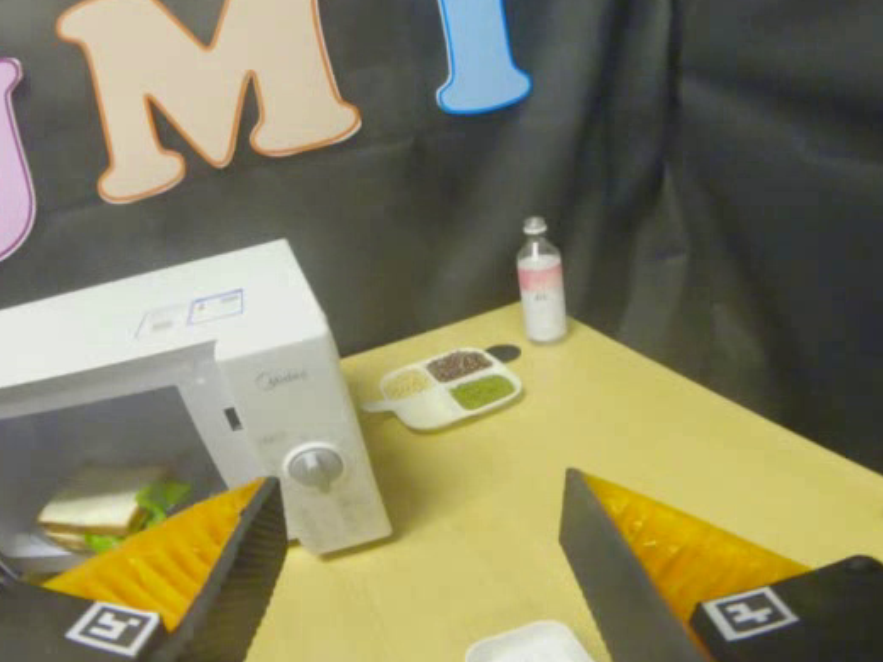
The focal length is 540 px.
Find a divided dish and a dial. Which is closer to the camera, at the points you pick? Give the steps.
Divided dish: at (447, 386), depth ~ 68.2 cm
Dial: at (314, 465), depth ~ 37.0 cm
Depths: 37.0 < 68.2
Answer: dial
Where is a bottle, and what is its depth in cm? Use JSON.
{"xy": [539, 280], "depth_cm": 71.2}
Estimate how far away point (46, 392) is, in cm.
32.9
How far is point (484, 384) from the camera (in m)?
0.672
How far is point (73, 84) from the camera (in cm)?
57.2
